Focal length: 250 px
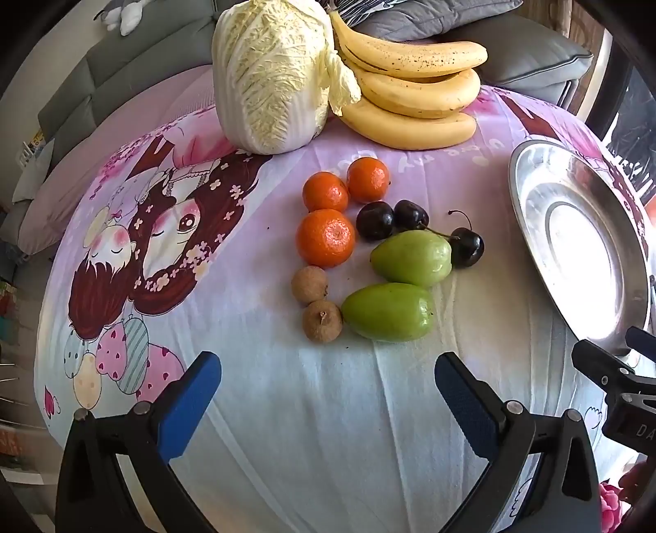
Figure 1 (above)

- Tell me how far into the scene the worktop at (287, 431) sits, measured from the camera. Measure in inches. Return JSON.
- {"value_in": 5.6}
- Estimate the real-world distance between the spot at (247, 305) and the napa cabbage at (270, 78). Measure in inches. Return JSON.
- {"value_in": 6.9}
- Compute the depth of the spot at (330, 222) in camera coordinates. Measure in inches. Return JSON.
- {"value_in": 6.3}
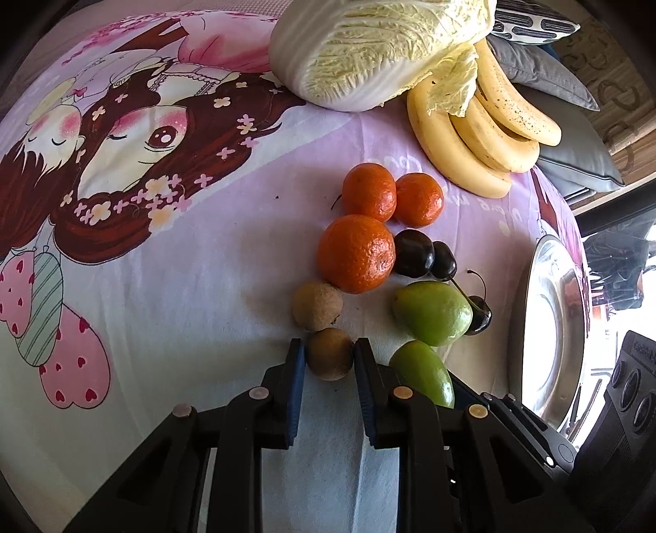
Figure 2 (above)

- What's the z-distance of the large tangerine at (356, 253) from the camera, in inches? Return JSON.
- {"value_in": 4.5}
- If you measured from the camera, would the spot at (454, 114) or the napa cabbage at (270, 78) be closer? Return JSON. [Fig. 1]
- {"value": "napa cabbage at (270, 78)"}
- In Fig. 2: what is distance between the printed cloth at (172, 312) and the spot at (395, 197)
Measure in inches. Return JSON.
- {"value_in": 5.4}
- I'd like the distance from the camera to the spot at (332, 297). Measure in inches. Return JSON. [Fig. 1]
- {"value_in": 6.8}
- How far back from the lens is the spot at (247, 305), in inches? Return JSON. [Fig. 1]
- {"value_in": 7.0}
